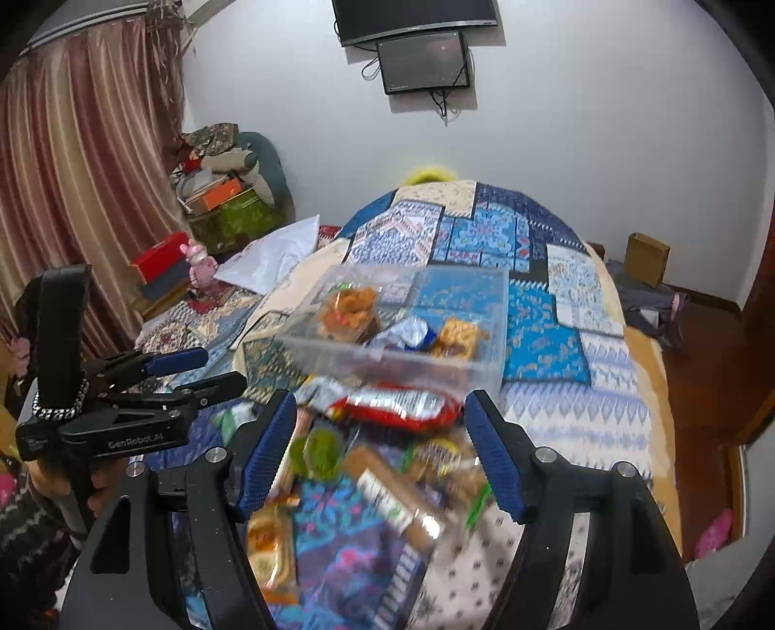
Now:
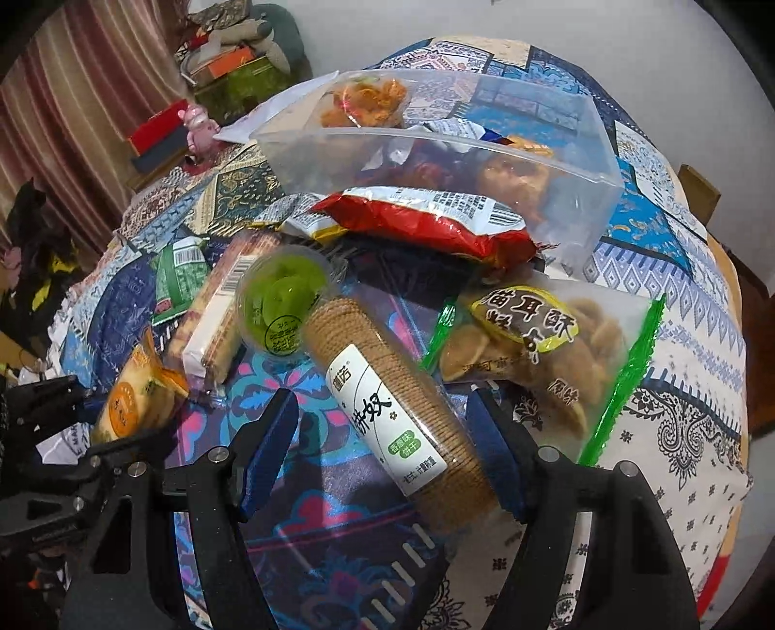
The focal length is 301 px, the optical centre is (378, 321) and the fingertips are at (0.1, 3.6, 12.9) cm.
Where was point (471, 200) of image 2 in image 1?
[413, 398]
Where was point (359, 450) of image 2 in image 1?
[372, 520]
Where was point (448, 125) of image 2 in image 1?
[404, 329]
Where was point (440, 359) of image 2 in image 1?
[406, 474]
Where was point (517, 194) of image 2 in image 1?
[447, 373]
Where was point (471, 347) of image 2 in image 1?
[418, 469]
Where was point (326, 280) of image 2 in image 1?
[343, 443]
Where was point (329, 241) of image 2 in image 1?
[340, 418]
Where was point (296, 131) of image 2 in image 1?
[308, 341]
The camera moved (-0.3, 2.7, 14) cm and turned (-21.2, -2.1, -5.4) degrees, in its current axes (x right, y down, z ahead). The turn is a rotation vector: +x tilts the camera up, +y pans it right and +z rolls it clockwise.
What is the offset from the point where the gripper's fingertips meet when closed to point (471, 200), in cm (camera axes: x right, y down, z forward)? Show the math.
Match in image 1: (413, 398)
Lens distortion: too large to triangulate
Estimated depth ≈ 12.3 cm
Right of the camera ≈ 4.2 cm
Down from the camera ≈ -5.5 cm
Offset = (right, down, depth) − fingertips = (4.2, -5.5, 12.3) − (0.1, 3.6, 12.9) = (4.1, -9.1, -0.6) cm
Would the fingertips close on that exact spot? no
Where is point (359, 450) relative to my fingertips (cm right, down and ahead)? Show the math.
Match in image 1: (372, 520)
Lens distortion: too large to triangulate
Estimated depth ≈ 12.3 cm
Right of the camera ≈ -0.8 cm
Down from the camera ≈ 5.6 cm
Offset = (right, down, depth) − fingertips = (-0.8, 5.6, 12.3) − (0.1, 3.6, 12.9) = (-0.9, 2.0, -0.6) cm
Would the fingertips close on that exact spot? maybe
